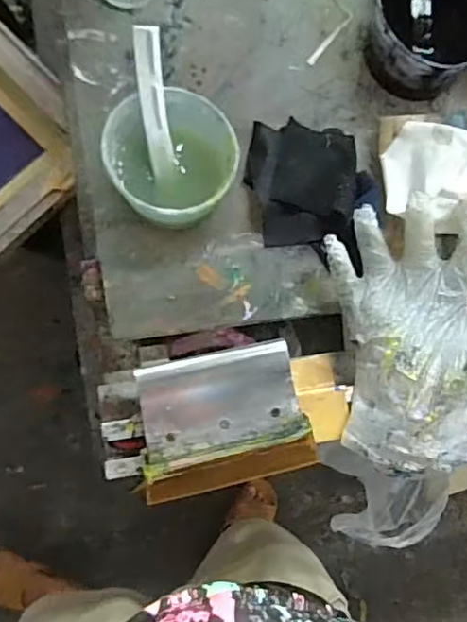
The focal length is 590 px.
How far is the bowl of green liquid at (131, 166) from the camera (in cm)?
55.0
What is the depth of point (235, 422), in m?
0.517
